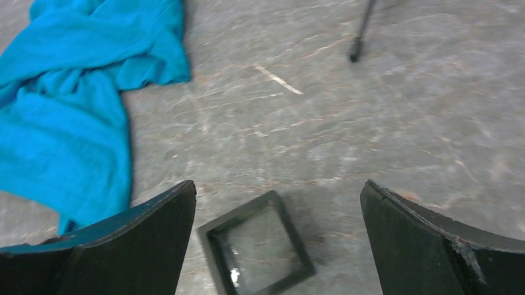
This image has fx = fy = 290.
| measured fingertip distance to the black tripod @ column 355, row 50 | 18.7 centimetres |
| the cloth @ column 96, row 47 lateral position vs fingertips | 21.7 centimetres left |
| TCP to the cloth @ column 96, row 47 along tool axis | 22.9 centimetres |
